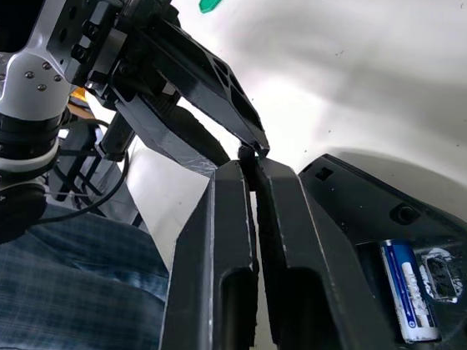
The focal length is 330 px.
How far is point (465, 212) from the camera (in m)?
0.133
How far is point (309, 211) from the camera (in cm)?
6.8
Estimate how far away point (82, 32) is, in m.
0.128
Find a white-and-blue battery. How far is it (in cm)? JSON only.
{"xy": [416, 317], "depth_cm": 11.5}
